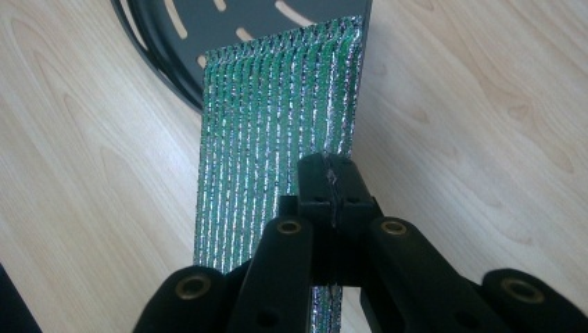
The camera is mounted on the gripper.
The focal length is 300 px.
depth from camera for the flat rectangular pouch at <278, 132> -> Close to 13 centimeters.
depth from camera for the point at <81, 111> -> Close to 26 centimeters.
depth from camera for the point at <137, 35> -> Close to 25 centimeters.
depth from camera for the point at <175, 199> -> Close to 24 centimeters.
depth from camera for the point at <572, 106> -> Close to 23 centimeters.
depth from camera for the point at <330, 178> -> Close to 9 centimeters.
